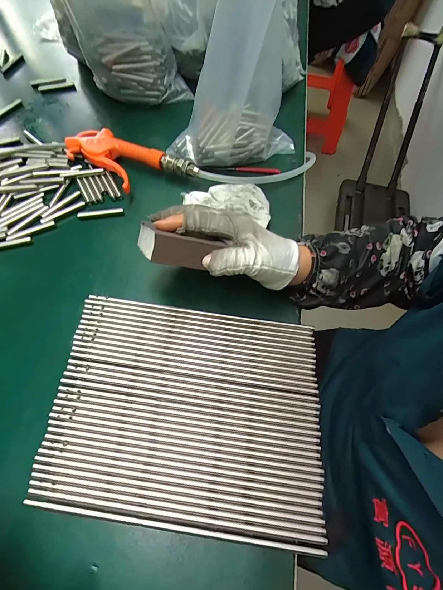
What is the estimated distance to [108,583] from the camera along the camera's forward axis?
22.3 centimetres

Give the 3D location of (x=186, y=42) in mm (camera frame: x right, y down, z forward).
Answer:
(-52, -383, 429)

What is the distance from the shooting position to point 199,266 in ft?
0.803

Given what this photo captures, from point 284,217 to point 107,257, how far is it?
0.757 ft

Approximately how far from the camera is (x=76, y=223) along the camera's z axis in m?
0.366

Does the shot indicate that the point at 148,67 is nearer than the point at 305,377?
No

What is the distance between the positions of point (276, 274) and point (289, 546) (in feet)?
0.733

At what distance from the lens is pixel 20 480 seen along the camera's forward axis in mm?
242

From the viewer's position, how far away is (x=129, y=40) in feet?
1.273

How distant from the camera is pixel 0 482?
0.781 ft

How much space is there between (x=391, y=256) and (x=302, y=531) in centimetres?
27.3

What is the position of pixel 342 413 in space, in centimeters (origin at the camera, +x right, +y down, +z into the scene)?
(14.3, 14.0, 33.2)

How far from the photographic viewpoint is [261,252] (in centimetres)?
24.7

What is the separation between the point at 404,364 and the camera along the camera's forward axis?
0.244m

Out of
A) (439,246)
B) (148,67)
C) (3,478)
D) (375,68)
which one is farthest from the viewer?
(375,68)

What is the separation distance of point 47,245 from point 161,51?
12.94 inches

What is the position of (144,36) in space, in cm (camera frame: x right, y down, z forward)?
(-10.7, -35.9, 39.3)

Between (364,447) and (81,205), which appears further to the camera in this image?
(81,205)

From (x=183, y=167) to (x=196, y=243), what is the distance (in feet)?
0.628

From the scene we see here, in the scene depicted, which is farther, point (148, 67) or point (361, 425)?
point (148, 67)

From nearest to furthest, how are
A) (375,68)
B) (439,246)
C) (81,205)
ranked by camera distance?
(439,246) < (81,205) < (375,68)

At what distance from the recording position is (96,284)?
0.326m
